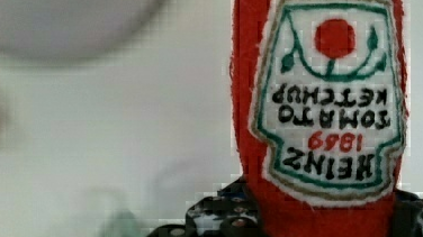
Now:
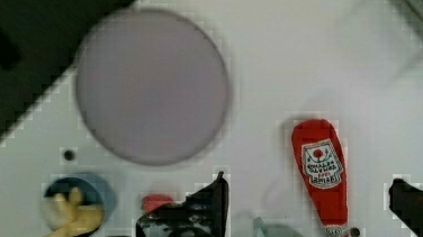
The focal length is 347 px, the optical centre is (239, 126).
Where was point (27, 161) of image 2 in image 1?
out of view
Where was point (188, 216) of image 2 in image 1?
on the gripper
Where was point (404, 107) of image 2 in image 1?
out of view
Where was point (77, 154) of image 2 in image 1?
out of view
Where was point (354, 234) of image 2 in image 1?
out of view
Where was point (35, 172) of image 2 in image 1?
out of view
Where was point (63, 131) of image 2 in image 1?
out of view
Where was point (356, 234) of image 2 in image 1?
out of view
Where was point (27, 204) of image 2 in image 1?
out of view
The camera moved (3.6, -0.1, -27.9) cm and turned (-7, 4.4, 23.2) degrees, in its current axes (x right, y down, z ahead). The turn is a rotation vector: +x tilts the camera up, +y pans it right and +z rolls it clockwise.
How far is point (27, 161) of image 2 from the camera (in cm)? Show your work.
Same point in image 1: out of view, so can't triangulate
Estimated depth ~ 54.7 cm
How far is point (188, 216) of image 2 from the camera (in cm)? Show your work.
Same point in image 1: it moves with the camera, so can't triangulate
Estimated depth ~ 12.1 cm
